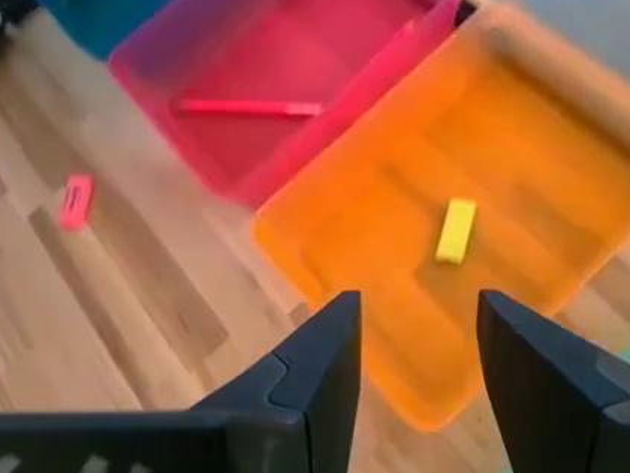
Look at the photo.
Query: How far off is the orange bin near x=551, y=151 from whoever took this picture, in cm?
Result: 35.9
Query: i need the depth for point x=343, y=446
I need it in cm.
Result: 8.3
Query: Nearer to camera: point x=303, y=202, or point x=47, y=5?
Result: point x=303, y=202
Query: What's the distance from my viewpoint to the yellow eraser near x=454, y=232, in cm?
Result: 35.7
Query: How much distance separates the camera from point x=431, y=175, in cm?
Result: 38.4
